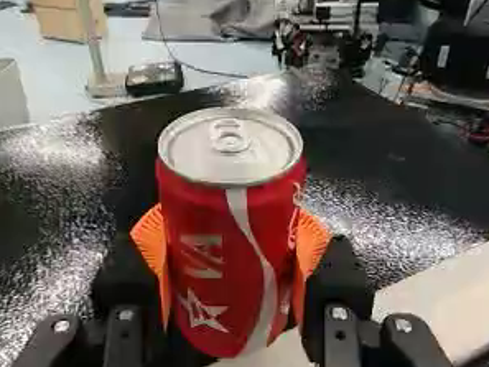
The true width of the red drink can is 0.049 meters.
The actual length of the red drink can is close to 0.112 meters.
